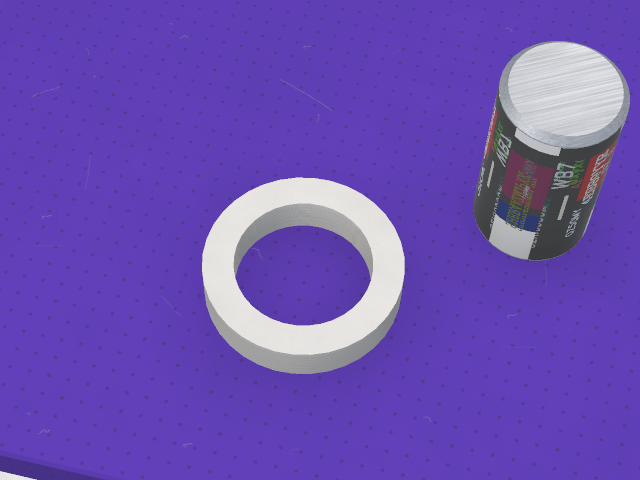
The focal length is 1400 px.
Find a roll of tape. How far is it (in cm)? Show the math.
Pixel: (314, 211)
Endpoints: (203, 276), (403, 276)
Span in pixels = 403 − 203 = 200 px
True span ≈ 10.8 cm
Depth = focal length × true span / span in pixels = 1400 × 10.8 / 200 = 75.6 cm
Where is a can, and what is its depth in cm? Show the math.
Pixel: (549, 148)
Endpoints: (488, 133), (607, 167)
Span in pixels = √((607 − 488)² + (167 − 133)²) = 124 px
True span ≈ 6.4 cm
Depth = focal length × true span / span in pixels = 1400 × 6.4 / 124 = 72.3 cm
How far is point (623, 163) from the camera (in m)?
0.827
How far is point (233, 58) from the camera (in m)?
0.860
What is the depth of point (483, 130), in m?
0.837
